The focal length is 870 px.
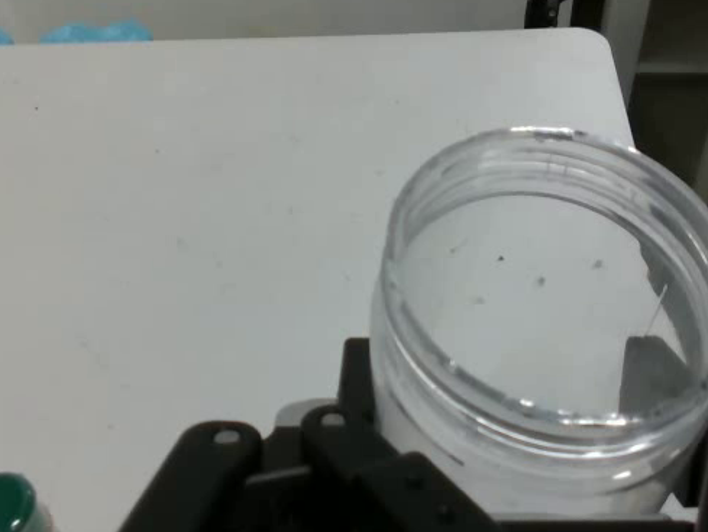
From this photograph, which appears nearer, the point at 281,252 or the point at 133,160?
the point at 281,252

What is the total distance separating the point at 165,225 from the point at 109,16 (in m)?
0.557

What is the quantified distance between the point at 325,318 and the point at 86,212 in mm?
216

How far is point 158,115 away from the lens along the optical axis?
0.743 meters

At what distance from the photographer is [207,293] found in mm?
615

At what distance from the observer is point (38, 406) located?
56.4 centimetres

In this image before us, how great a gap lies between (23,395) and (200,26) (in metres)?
0.673

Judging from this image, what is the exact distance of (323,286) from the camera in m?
0.611

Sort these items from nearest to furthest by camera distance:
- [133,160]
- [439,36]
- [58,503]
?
1. [58,503]
2. [133,160]
3. [439,36]

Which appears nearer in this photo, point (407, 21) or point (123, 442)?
point (123, 442)

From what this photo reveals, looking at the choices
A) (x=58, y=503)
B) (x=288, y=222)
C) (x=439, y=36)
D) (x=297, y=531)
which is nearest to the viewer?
(x=297, y=531)

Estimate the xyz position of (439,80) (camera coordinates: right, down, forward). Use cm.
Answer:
(7.2, -15.7, 74.6)

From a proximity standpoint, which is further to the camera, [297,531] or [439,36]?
[439,36]

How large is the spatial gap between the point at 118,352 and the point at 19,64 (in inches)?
13.85

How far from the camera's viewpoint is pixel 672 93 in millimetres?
1510

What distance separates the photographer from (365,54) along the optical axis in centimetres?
77.6

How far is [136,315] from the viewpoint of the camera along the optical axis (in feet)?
1.992

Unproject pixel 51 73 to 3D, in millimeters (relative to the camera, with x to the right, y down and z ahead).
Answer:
(-269, -171, 790)

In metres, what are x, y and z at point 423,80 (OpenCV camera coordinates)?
(0.059, -0.158, 0.748)

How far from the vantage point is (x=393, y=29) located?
1.136 m

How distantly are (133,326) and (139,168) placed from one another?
0.159 meters

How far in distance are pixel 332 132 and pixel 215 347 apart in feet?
0.724

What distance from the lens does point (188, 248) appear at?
0.643 meters
